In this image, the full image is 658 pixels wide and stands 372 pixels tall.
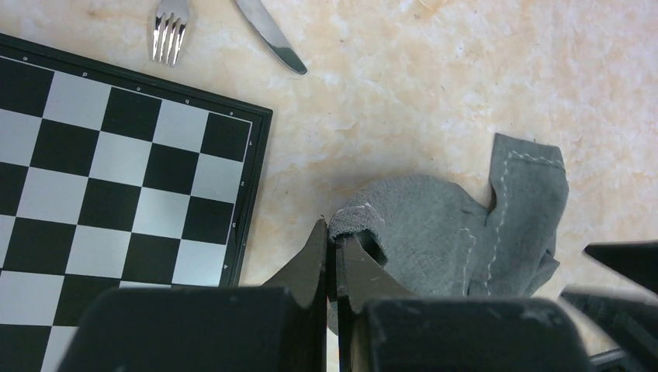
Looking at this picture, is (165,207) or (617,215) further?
(617,215)

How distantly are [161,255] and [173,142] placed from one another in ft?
0.291

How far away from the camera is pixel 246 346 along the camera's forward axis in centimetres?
3.0

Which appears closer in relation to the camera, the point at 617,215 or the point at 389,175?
the point at 389,175

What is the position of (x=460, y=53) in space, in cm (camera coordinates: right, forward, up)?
(14.9, 39.5, 15.7)

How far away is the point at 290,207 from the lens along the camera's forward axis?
31.9cm

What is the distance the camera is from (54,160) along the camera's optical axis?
236 millimetres

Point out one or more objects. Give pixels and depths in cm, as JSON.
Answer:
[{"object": "fork", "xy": [169, 31], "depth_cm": 27.8}]

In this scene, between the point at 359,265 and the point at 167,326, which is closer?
the point at 167,326

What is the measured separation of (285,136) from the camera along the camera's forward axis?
31.9 cm

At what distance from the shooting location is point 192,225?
0.269 meters

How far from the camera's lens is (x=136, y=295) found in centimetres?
3.4

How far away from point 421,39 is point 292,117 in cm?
17.9

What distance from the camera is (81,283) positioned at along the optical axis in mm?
241

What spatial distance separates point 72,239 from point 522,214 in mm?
463

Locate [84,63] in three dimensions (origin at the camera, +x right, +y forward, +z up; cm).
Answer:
(-18.4, 24.4, 9.0)

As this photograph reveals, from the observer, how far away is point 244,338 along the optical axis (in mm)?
31

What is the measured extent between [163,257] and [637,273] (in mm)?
392
